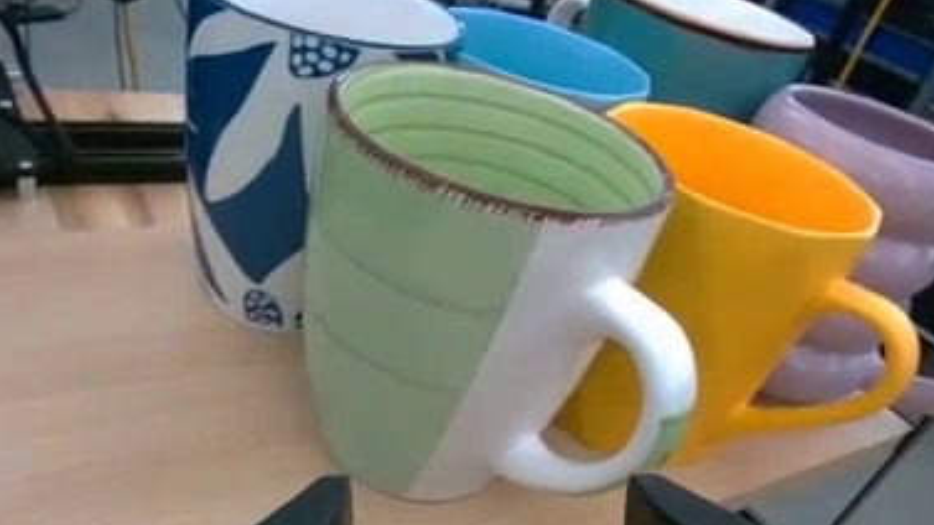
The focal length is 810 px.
Query: If someone denied that the lilac mug at x=920, y=172 is nearer the camera than the white handle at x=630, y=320, would they be right or wrong?
Result: right
Query: If a gripper meant to grasp the rightmost of the white handle or the blue mug at x=293, y=18 in the image slipped onto the other one, which did it end up grasping?
Result: the blue mug
Query: If the white handle were pulled directly toward the blue mug at x=293, y=18, would it move to the left or right in the image?
Result: left
Query: Suppose the green mug at x=491, y=196 is dragged straight away from the lilac mug at x=920, y=172. Which way does it move in the camera's view, left or right?
Result: left
Query: If a person described the lilac mug at x=920, y=172 as being to the left of the green mug at x=491, y=196 here, did they make an error?
Result: yes
Query: Compared with the green mug at x=491, y=196, does the lilac mug at x=920, y=172 need the focus ring turned more toward infinity?
Result: yes
